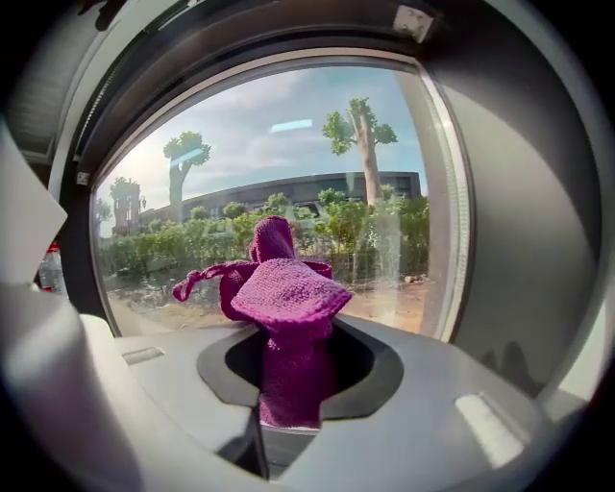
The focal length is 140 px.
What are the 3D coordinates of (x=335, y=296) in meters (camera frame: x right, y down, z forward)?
(0.015, 0.028, 0.070)

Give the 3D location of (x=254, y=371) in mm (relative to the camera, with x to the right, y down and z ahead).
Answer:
(-30, 74, 63)

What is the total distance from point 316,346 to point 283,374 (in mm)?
24

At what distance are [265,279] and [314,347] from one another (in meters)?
0.05

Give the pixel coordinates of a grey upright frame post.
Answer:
(519,239)

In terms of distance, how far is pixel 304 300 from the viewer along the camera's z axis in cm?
6.9

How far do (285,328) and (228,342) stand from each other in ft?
0.09

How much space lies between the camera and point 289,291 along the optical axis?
7.3 cm

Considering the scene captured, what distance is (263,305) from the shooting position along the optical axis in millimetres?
68

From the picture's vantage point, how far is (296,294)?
0.236 ft

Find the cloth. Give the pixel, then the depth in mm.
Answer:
(287,298), 71 mm

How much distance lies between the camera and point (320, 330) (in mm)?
64

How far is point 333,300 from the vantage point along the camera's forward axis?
0.225 ft

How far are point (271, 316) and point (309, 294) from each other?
0.02 metres

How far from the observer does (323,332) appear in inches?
2.58

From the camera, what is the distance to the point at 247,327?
0.07 metres
